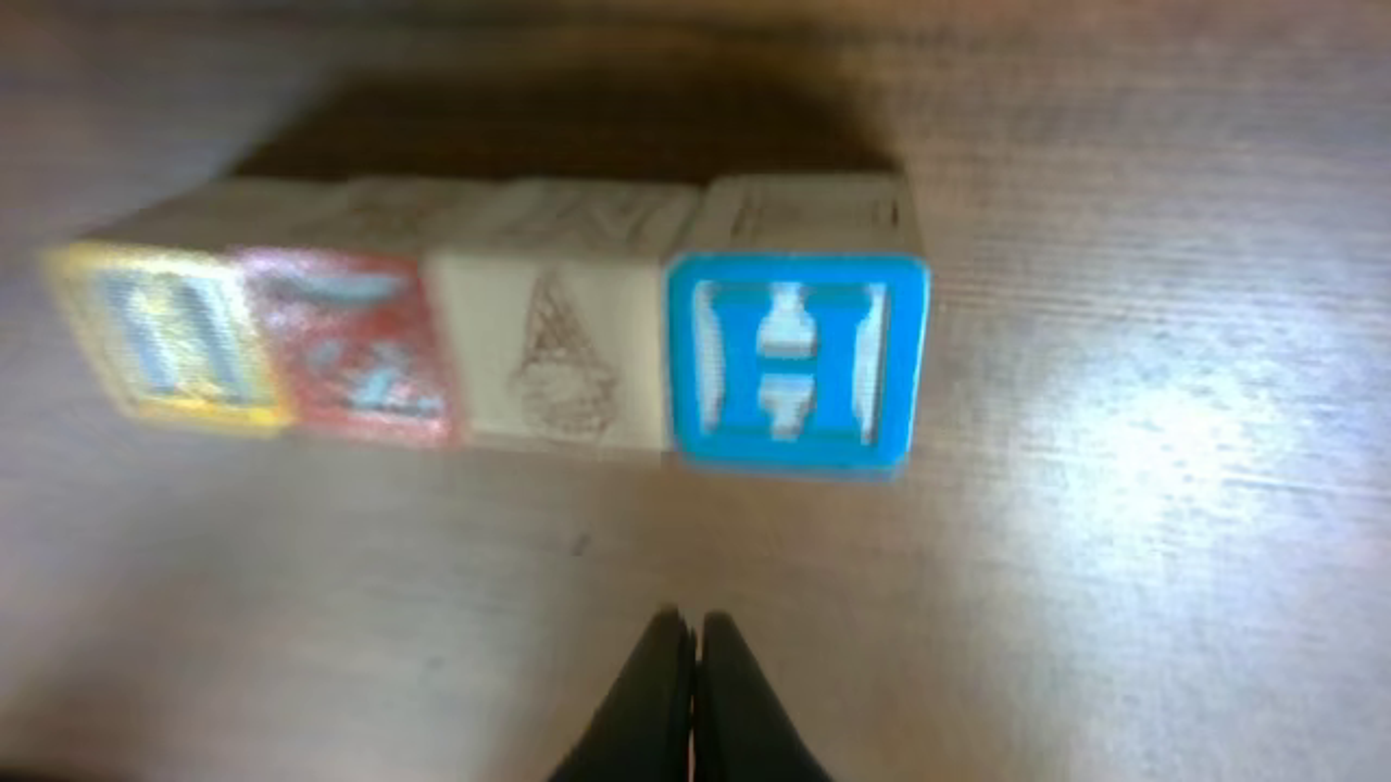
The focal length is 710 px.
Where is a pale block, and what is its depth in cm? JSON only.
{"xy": [548, 263], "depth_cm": 8.8}
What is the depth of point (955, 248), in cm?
10.7
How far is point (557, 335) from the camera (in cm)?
9.3
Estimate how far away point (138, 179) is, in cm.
13.0
